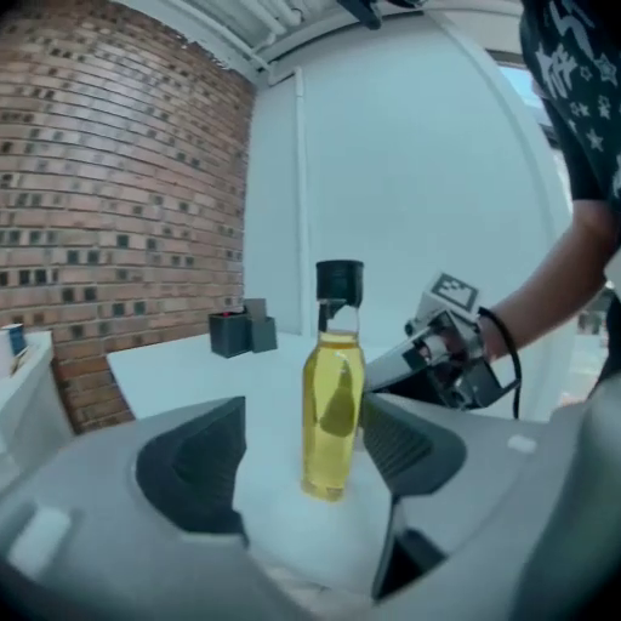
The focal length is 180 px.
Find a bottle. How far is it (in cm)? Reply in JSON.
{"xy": [332, 379], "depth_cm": 10.8}
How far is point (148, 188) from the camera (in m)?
0.498
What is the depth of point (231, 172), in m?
0.795
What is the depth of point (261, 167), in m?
0.826
